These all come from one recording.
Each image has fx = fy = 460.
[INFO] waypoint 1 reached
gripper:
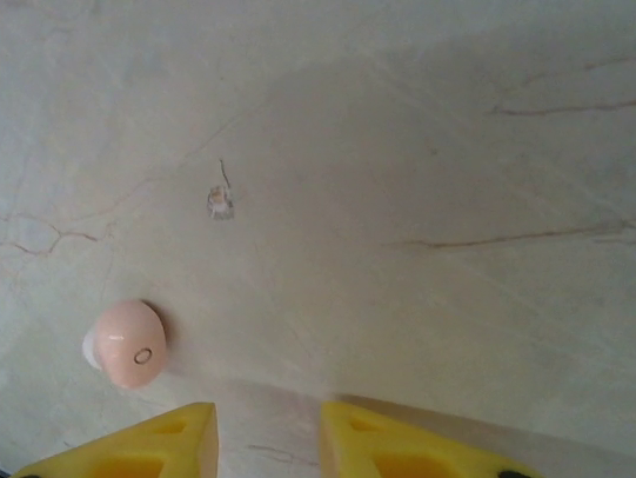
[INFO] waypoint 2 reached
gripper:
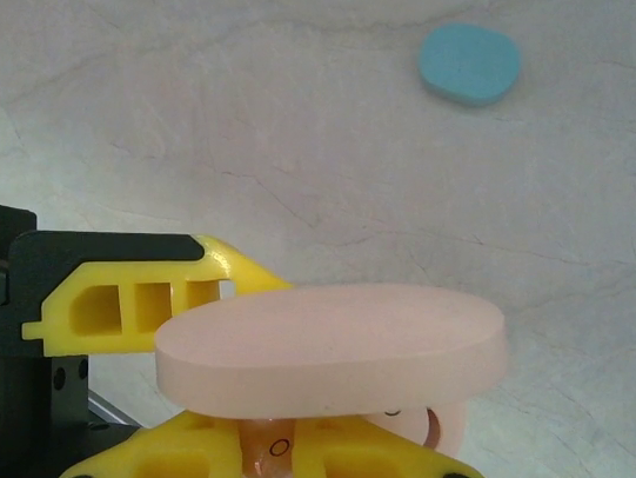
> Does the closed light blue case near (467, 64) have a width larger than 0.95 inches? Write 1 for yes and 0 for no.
1
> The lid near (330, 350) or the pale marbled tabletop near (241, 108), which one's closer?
lid
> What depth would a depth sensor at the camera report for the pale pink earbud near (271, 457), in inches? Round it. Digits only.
3
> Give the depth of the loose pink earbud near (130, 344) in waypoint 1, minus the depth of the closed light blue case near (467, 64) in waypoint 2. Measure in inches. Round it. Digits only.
-7
